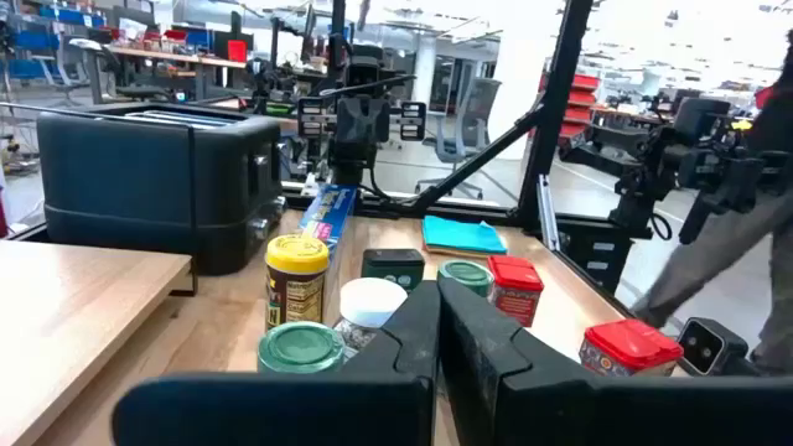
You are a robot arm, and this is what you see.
1. What's the forward offset of the yellow-lidded jar @ (299, 255) from the fingertips along the tool axis?
Roughly 19.1 cm.
2. Starting from the current fingertip position, how should the arm move in the gripper frame to reach the green-lidded jar @ (301, 346)?
6.2 cm to the left, 7.8 cm down and 8.2 cm forward in the gripper frame.
3. Which side would I find the yellow-lidded jar @ (299, 255) on relative to my fingers, left or right?
My answer: left.
